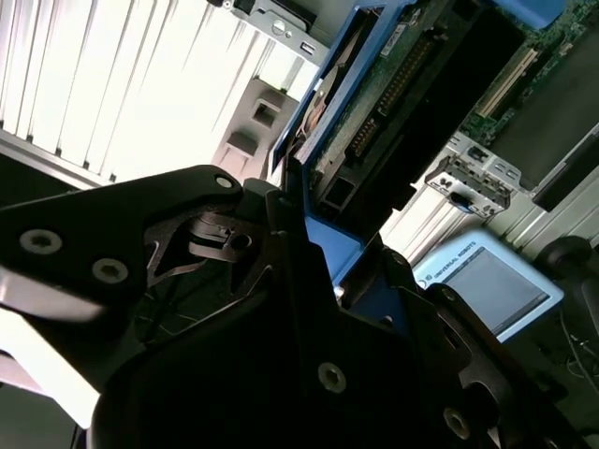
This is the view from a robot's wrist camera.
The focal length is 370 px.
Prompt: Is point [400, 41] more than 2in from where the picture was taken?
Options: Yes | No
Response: Yes

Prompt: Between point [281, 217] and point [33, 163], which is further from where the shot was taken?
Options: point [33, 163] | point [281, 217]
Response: point [33, 163]

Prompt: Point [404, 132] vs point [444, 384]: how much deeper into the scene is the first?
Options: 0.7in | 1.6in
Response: 1.6in

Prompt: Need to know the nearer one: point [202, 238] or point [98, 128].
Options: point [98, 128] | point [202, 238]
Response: point [202, 238]

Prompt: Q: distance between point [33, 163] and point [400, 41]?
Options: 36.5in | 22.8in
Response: 22.8in

